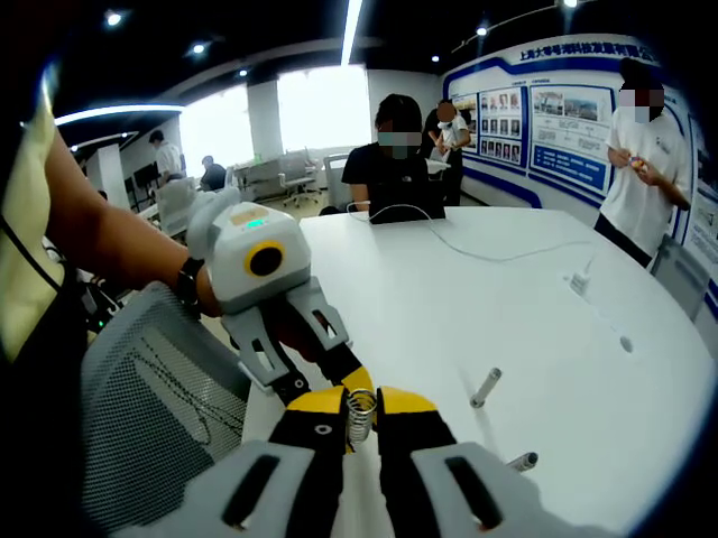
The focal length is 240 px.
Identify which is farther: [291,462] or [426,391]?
[426,391]

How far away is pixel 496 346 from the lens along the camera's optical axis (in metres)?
0.27

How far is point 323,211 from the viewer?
1318 millimetres

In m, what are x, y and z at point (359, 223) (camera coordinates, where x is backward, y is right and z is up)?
(-0.669, -0.010, 0.154)

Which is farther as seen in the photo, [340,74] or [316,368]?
[340,74]

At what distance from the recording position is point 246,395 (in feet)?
0.81

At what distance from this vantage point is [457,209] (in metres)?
0.75

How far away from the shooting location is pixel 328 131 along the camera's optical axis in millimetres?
3843

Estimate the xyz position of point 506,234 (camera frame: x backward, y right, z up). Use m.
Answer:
(-0.563, 0.398, 0.117)

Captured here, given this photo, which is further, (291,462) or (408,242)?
(408,242)

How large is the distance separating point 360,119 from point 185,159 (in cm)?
365.2

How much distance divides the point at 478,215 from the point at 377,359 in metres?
0.63

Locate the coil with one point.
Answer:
(359, 413)

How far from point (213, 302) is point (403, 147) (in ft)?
2.81

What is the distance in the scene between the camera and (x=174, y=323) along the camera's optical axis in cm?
18.7

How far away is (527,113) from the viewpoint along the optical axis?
5.777ft

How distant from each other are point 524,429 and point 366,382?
19.1 centimetres

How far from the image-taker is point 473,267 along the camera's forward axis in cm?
43.6
